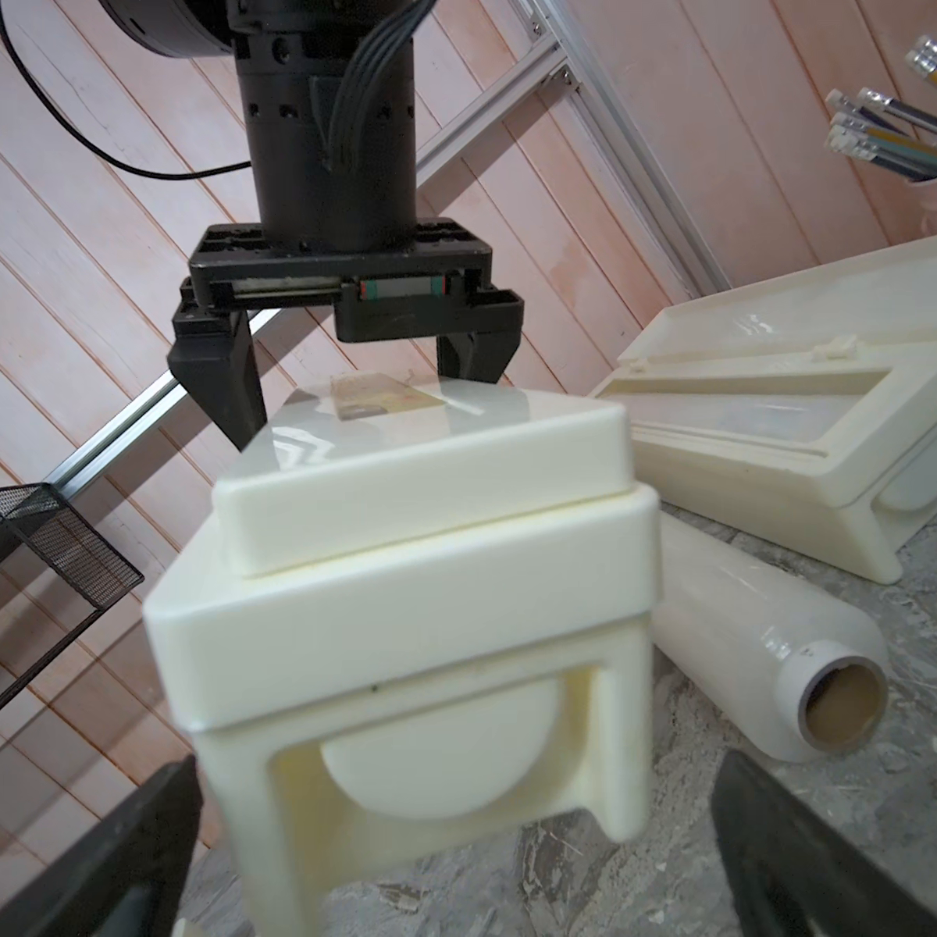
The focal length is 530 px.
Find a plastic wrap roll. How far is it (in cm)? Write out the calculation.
Location: (764, 640)
Endpoints: (725, 714), (792, 575)
Size in the image = √((792 − 725)² + (714 − 575)²) = 154 px
Real size ≈ 6.3 cm
Distance = focal length × real size / size in the image = 530 × 6.3 / 154 = 21.7 cm
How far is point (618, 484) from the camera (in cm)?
9.3
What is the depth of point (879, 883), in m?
0.064
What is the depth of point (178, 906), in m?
0.086
